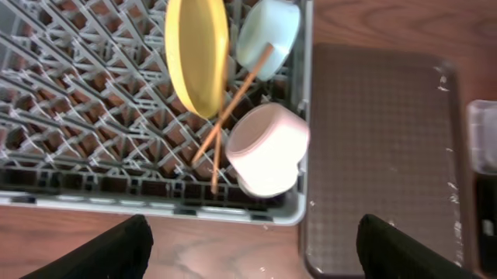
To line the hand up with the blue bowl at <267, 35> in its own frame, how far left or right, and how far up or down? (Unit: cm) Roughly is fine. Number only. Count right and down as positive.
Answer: [+2, -5]
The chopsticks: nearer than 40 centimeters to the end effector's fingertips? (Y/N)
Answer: Y
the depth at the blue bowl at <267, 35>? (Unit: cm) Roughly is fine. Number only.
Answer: 33
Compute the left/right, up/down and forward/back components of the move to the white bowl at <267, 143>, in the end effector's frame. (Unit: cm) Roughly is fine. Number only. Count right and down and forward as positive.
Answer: [+2, +6, +19]
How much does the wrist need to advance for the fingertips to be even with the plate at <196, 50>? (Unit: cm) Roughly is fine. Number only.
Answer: 29
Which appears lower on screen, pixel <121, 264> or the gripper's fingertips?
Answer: pixel <121, 264>
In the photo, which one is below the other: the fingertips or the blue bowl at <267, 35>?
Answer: the fingertips
